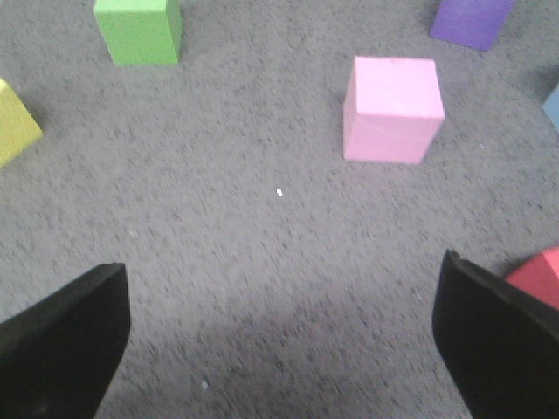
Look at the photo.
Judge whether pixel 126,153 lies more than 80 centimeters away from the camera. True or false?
false
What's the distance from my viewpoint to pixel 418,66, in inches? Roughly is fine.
13 inches
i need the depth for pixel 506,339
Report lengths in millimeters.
76 millimeters
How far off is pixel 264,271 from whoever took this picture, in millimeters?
304 millimeters
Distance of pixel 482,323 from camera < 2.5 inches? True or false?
false
